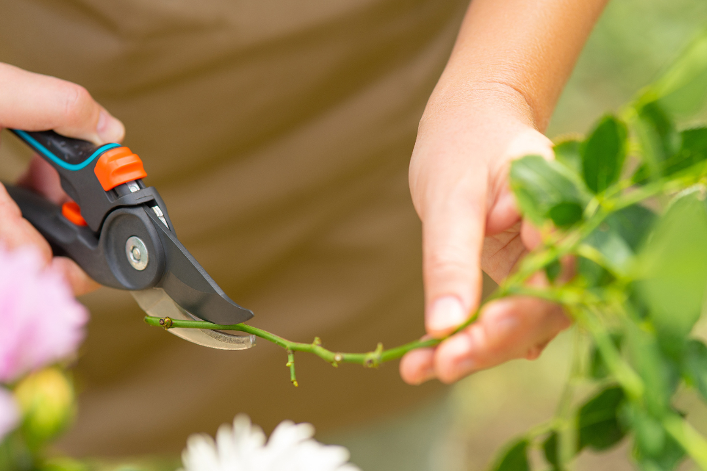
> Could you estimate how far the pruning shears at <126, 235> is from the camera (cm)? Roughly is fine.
37 cm
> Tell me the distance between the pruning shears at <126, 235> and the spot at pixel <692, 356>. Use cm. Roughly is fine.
24 cm
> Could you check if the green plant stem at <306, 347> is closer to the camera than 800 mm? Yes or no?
yes
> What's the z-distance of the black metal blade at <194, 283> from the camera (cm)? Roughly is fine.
35 cm
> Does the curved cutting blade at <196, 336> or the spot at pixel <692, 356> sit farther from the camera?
the curved cutting blade at <196, 336>
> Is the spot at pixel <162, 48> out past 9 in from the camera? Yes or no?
yes
